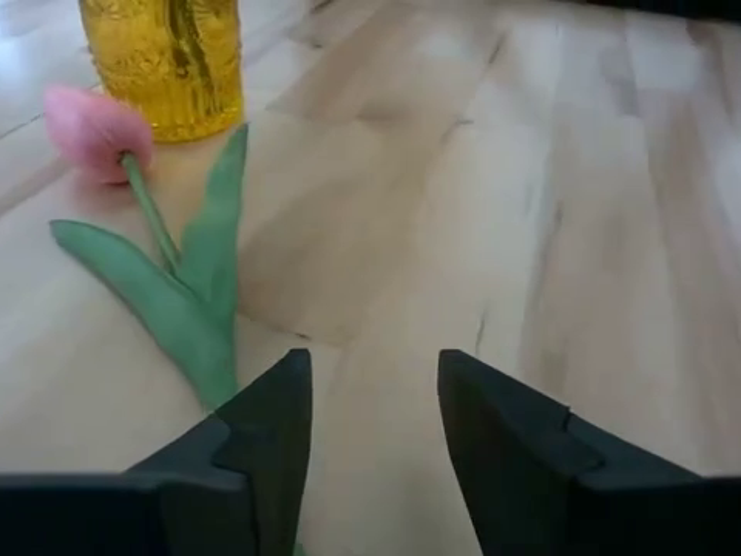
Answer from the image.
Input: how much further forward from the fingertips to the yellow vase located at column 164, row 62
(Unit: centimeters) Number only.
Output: 11.7
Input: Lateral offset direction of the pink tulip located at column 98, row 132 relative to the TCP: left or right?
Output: left
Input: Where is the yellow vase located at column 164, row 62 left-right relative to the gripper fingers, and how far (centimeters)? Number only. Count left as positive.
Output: 7.7
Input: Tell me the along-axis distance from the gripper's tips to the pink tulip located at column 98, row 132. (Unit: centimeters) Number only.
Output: 8.7
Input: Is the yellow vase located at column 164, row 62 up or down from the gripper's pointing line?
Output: up
